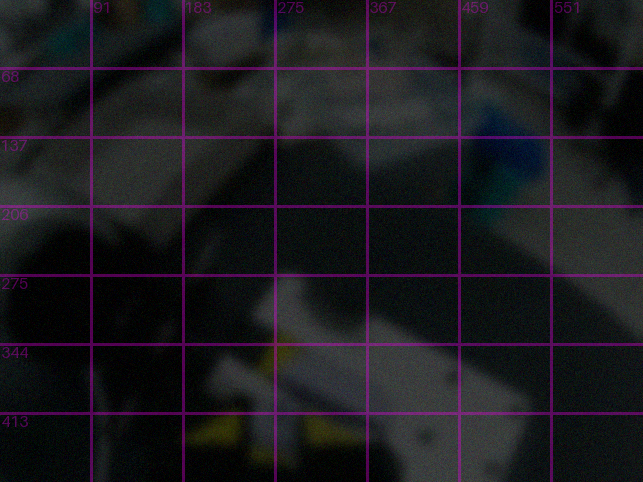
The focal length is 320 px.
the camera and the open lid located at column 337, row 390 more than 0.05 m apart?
Yes
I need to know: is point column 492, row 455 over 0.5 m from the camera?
No
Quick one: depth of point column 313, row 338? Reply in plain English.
In camera coordinates, point column 313, row 338 has a depth of 0.29 m.
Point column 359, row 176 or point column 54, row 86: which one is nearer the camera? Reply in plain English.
In the depth comparison of point column 359, row 176 and point column 54, row 86, the closer one is point column 359, row 176.
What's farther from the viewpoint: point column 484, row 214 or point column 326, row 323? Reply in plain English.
Comparing how far point column 484, row 214 and point column 326, row 323 are from the camera, the farther is point column 484, row 214.
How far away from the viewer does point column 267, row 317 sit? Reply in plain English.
From the viewpoint of this photo, point column 267, row 317 is 0.30 m away.
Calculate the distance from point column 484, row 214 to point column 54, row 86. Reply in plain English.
Between point column 484, row 214 and point column 54, row 86, the distance is 1.89 m.
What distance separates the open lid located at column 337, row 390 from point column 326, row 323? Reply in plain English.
From the open lid located at column 337, row 390 to point column 326, row 323 it is 0.20 m.
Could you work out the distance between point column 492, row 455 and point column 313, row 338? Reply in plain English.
A straight line from point column 492, row 455 to point column 313, row 338 would be 0.21 m long.
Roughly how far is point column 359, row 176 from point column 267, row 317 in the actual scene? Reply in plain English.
A string stretched from point column 359, row 176 to point column 267, row 317 would measure 0.23 m.
